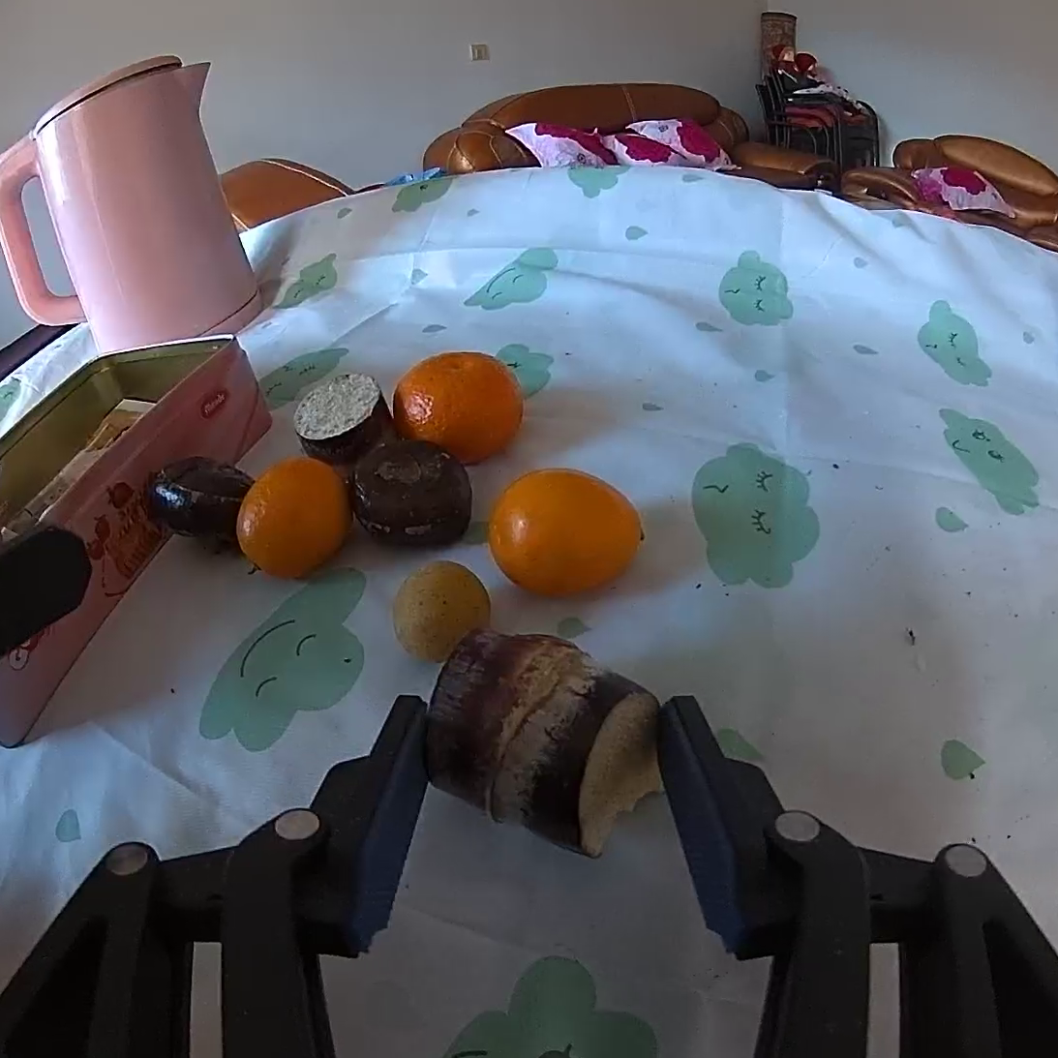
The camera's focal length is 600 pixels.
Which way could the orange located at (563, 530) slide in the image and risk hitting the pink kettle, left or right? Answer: left
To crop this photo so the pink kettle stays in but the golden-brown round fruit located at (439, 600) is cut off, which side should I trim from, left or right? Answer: right
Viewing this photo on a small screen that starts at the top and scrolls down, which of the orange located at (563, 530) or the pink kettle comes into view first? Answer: the pink kettle
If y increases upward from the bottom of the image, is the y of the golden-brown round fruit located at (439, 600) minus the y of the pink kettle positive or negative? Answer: negative
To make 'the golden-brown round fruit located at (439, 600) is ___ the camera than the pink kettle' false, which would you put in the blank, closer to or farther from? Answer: farther from
